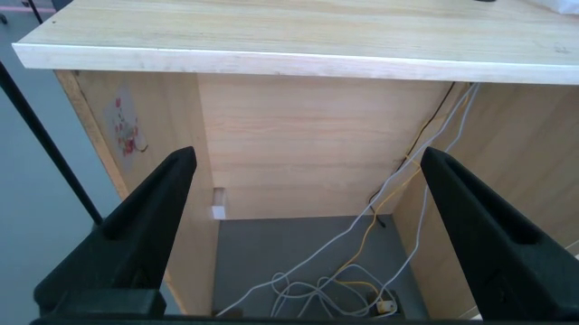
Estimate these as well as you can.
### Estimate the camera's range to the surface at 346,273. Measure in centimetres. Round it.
Around 109 centimetres

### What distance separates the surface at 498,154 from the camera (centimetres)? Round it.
Around 73 centimetres

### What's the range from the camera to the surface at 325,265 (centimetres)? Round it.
Around 109 centimetres

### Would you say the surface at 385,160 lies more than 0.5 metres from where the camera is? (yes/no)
Yes

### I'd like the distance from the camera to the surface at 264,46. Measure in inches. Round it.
Around 9 inches

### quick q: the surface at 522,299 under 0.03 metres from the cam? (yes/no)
No

